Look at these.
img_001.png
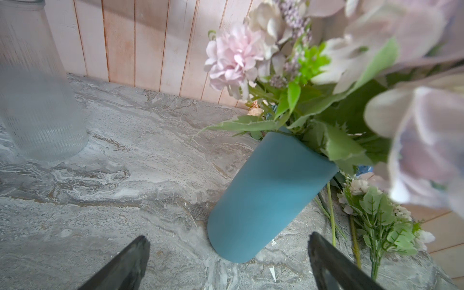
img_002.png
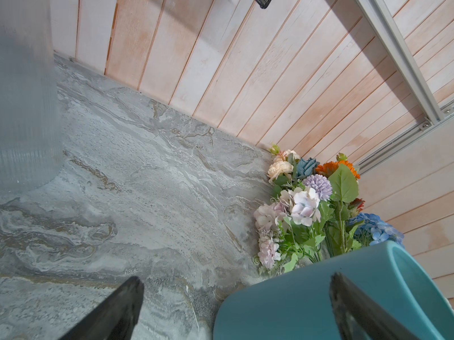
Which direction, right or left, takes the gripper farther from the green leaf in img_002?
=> left
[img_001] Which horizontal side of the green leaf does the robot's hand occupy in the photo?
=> left
